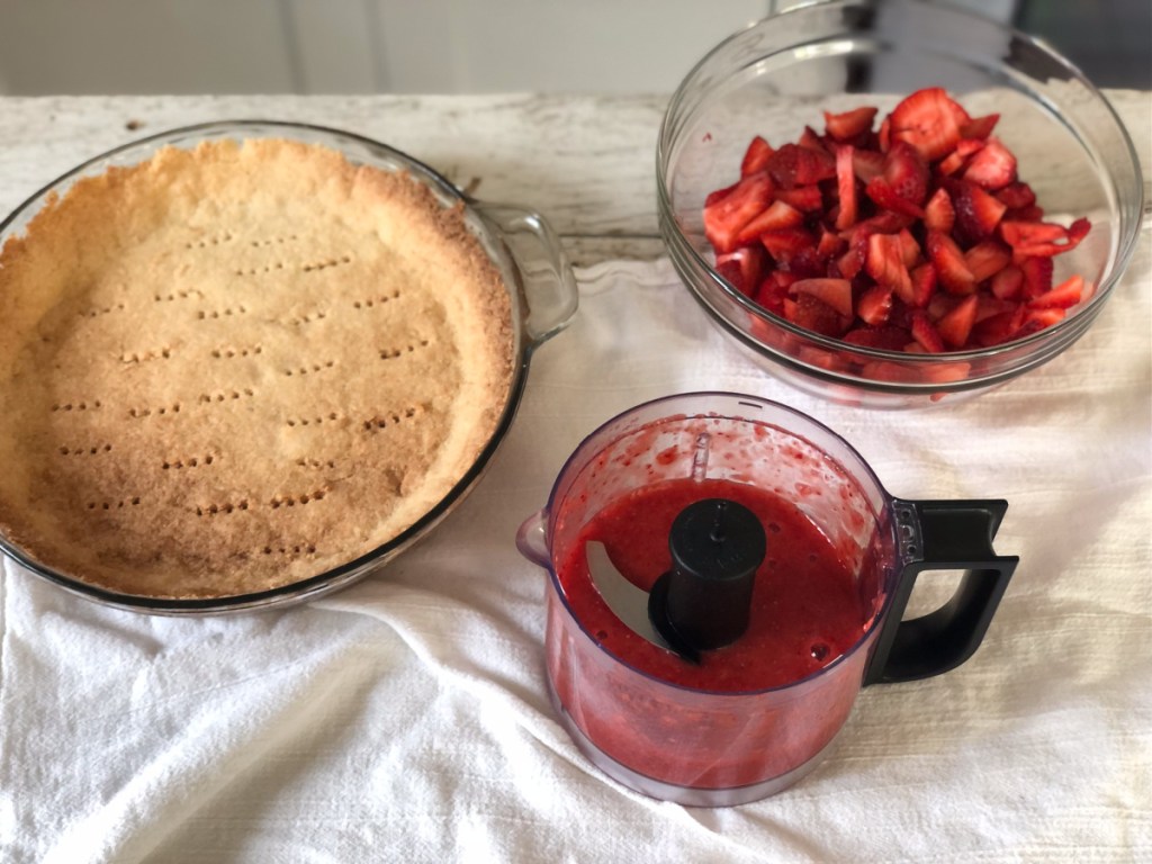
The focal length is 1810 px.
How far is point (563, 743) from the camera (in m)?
0.744
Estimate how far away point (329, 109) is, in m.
0.997
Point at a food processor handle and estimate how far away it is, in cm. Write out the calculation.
Position in the image: (970, 596)
Edge pixels: (908, 680), (974, 500)
Apparent span = sqrt((974 - 908)**2 + (680 - 500)**2) = 192 px
Real span ~ 7.3 cm
Depth = focal length * real span / apparent span = 1810 * 7.3 / 192 = 68.8 cm
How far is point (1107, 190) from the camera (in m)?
0.908
